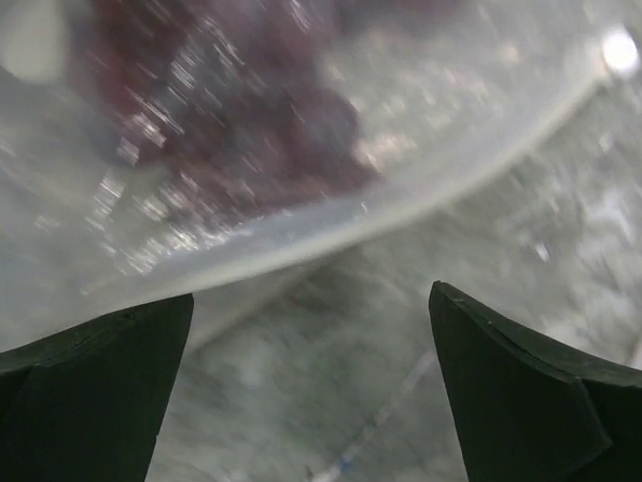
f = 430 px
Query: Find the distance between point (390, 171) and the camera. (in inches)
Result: About 6.9 inches
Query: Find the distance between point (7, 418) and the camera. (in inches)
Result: About 2.5 inches
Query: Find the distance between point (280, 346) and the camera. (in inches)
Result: About 6.8 inches
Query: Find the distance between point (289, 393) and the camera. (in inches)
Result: About 6.9 inches
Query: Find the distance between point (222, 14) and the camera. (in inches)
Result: About 6.5 inches
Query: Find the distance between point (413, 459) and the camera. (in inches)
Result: About 7.1 inches
